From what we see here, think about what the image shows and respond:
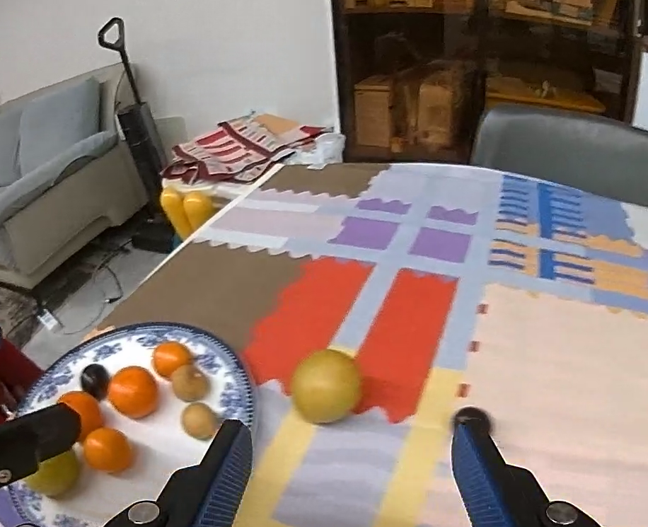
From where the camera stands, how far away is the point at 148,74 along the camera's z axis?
5.957ft

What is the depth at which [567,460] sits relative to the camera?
9.22 inches

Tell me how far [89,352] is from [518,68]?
1309 millimetres

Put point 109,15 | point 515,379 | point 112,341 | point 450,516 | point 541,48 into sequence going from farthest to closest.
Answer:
point 109,15 → point 541,48 → point 112,341 → point 515,379 → point 450,516

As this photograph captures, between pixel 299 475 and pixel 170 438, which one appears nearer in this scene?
pixel 299 475

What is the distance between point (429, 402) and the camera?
0.958ft

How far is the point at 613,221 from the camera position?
48.9 centimetres

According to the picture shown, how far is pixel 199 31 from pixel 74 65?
916 millimetres

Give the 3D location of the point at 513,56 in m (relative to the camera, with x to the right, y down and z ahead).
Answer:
(0.553, -0.641, 1.127)

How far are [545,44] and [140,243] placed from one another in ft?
6.184

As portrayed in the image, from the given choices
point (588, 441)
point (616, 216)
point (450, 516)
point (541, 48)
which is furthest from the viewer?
point (541, 48)

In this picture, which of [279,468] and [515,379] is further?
[515,379]

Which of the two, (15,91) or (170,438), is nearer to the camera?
(170,438)

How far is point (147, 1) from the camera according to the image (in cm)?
159.2

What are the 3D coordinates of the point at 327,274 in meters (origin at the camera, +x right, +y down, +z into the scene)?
(0.003, 0.011, 0.435)

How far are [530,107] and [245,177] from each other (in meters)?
0.895

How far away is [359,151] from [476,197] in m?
0.863

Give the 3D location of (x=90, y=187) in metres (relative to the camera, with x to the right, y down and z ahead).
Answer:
(-1.061, -0.369, 1.765)

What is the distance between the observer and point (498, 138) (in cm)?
61.8

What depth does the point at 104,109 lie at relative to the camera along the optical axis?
1.870m

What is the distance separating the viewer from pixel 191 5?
1.544 metres

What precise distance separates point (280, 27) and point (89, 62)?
3.805 ft

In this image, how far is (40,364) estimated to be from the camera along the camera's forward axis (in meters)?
1.396
